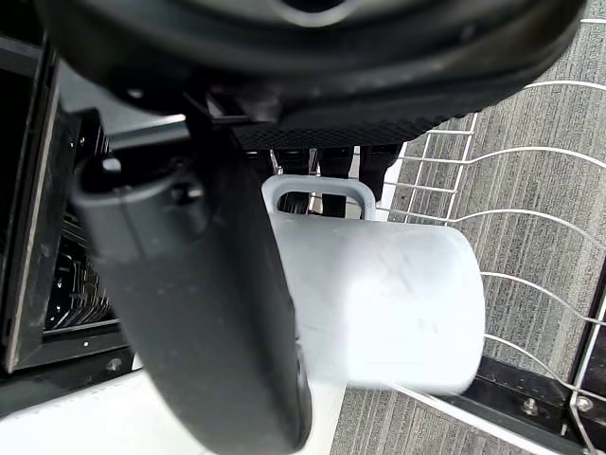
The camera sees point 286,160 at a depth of 130 millimeters.
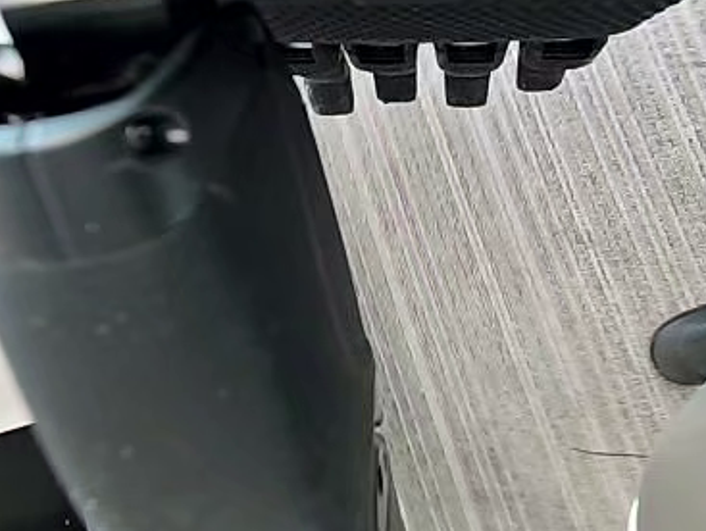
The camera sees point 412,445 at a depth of 706 millimeters.
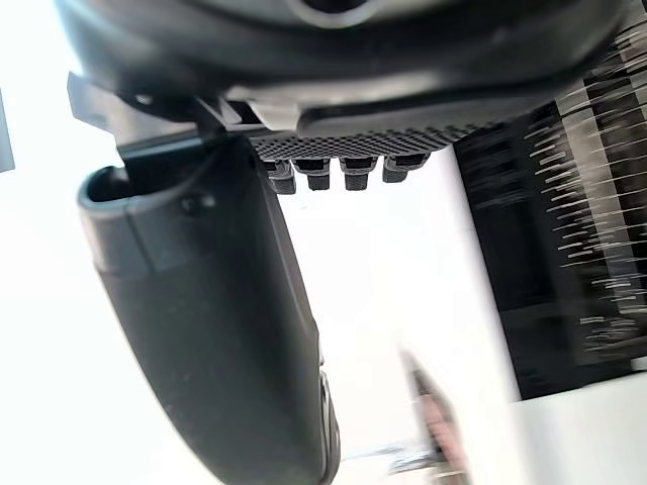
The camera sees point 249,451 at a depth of 66 millimeters.
